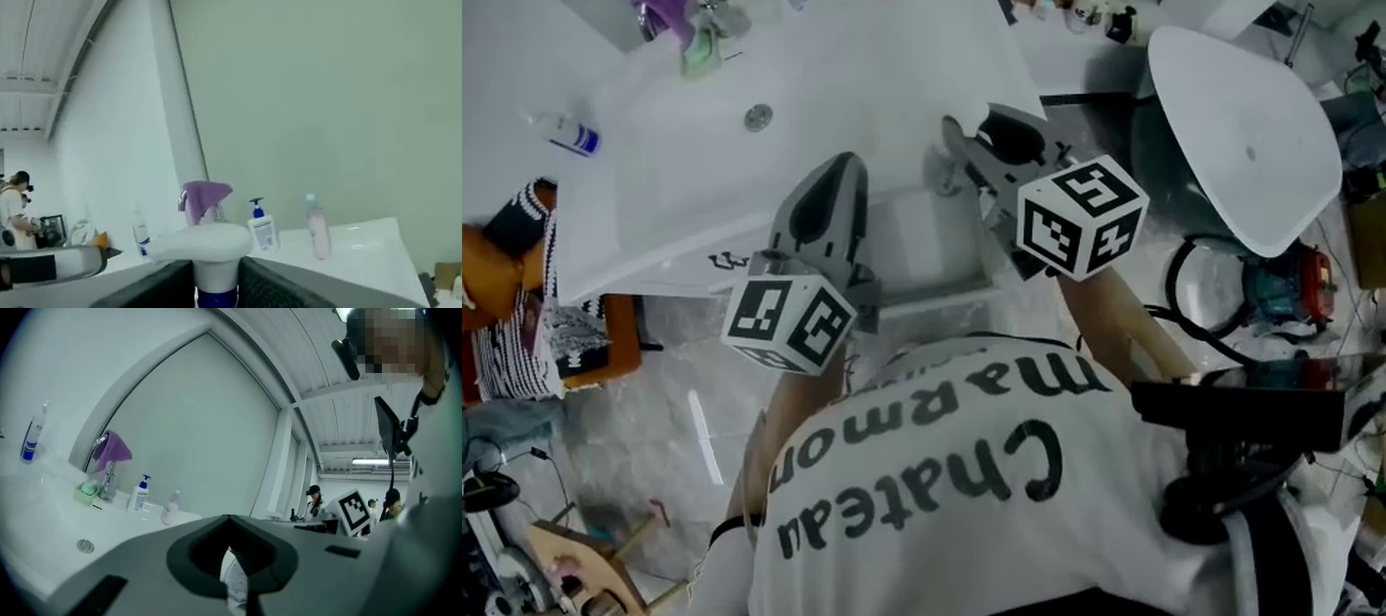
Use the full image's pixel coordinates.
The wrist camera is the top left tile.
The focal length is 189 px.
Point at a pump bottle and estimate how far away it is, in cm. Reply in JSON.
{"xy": [263, 225], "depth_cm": 52.7}
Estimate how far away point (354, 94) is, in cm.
56.5
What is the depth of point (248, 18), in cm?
76.2
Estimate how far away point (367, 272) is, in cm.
30.9
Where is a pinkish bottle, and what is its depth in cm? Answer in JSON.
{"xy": [317, 227], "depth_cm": 43.9}
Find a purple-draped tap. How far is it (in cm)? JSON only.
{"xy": [206, 197], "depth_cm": 59.4}
